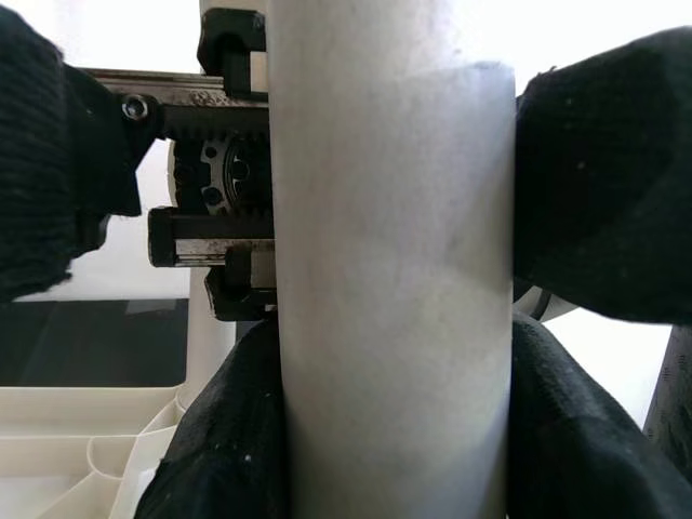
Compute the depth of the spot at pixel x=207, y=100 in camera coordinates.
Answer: 8.7 cm.
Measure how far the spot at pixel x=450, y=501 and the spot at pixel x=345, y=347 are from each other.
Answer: 2.7 cm.
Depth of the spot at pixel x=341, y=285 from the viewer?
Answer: 5.8 cm.
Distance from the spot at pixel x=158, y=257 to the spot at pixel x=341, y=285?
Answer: 5.5 cm.
